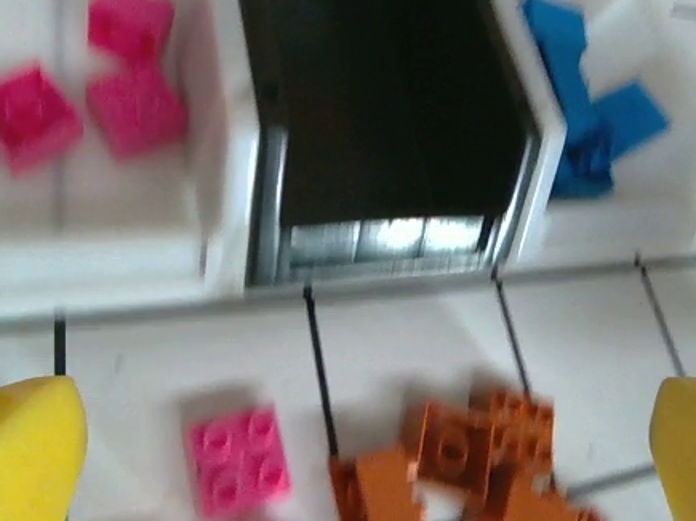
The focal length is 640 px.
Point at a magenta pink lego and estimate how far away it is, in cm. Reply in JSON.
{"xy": [237, 453], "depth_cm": 22.1}
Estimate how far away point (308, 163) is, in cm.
30.3
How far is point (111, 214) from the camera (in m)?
0.26
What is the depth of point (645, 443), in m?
0.31
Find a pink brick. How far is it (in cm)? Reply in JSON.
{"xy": [141, 117], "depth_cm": 26.2}
